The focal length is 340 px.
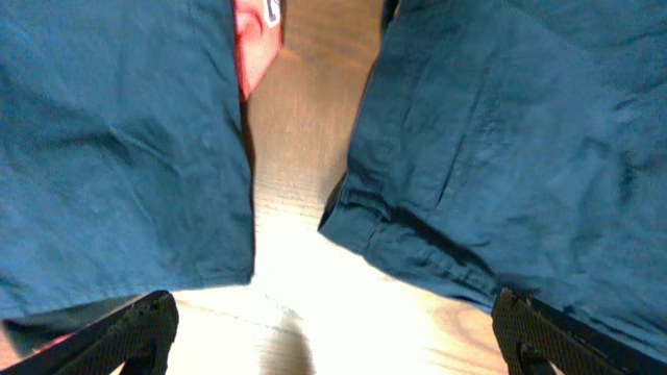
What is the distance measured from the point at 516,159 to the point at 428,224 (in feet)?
0.340

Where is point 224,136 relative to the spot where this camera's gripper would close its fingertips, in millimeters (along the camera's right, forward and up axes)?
(-93, 188, 77)

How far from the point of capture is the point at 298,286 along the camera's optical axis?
12.91 inches

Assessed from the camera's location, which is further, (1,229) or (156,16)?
(1,229)

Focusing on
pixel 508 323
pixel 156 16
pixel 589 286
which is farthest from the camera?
pixel 589 286

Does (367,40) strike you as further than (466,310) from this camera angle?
No

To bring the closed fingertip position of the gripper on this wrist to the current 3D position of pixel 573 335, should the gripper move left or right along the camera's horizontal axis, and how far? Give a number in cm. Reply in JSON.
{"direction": "right", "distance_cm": 5.0}

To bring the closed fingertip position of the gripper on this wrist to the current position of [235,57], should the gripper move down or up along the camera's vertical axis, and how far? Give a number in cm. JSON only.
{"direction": "up", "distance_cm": 13.6}

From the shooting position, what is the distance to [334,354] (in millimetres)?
336

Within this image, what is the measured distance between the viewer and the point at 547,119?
12.34 inches

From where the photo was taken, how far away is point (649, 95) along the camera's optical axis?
312 millimetres

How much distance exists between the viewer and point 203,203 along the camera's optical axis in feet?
0.973

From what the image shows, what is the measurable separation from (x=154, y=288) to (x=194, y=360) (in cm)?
9.1

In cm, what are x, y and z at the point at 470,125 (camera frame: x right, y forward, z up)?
(12.4, 31.3, 5.8)

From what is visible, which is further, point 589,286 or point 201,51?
point 589,286

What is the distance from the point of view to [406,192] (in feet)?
1.025

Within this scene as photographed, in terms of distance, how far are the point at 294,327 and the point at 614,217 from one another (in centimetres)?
32.8

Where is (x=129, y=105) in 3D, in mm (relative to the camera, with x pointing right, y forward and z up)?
(-169, 274, 67)

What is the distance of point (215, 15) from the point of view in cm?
25.0

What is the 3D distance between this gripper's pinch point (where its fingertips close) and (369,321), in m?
0.259

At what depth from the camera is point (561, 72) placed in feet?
1.014

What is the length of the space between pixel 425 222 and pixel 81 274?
307 millimetres

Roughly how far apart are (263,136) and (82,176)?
15.0 centimetres

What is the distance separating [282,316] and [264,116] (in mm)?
193

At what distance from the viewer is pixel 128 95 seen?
0.271 meters

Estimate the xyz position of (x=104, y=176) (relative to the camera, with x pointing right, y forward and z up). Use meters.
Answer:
(-0.192, 0.278, 0.010)

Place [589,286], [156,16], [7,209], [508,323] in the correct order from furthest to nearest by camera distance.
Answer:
[589,286] → [7,209] → [156,16] → [508,323]
